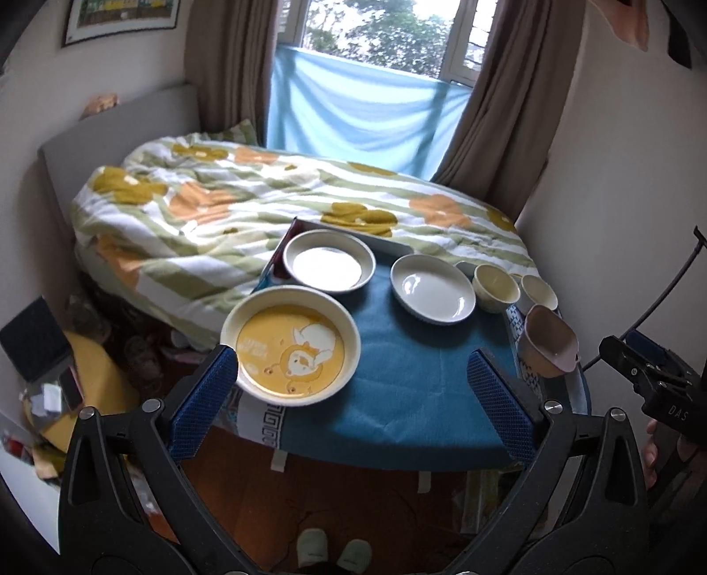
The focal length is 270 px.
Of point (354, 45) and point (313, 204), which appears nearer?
point (313, 204)

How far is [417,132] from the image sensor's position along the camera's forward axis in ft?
4.814

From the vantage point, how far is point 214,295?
64.9 centimetres

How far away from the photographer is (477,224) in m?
1.158

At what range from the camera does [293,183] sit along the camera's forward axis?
3.618 ft

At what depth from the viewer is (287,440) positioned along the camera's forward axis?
300 mm

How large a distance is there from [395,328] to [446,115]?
1453 mm

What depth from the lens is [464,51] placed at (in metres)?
1.089

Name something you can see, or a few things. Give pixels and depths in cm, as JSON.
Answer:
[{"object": "yellow cartoon plate", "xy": [290, 345], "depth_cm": 37.9}, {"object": "white plate", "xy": [432, 289], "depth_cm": 53.5}, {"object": "cream plate", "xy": [328, 262], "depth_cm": 53.2}]

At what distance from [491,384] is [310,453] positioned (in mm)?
314

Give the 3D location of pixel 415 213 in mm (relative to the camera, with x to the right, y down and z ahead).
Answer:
(259, -236, 1114)

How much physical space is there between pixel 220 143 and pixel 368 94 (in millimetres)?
884

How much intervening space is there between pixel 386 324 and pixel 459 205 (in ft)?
3.242

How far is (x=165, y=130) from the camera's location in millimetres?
1037

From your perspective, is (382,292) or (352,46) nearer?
(382,292)

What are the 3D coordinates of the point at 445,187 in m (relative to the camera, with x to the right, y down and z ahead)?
(0.494, -0.448, 1.377)

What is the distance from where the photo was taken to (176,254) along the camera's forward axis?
667mm

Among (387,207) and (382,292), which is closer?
(382,292)
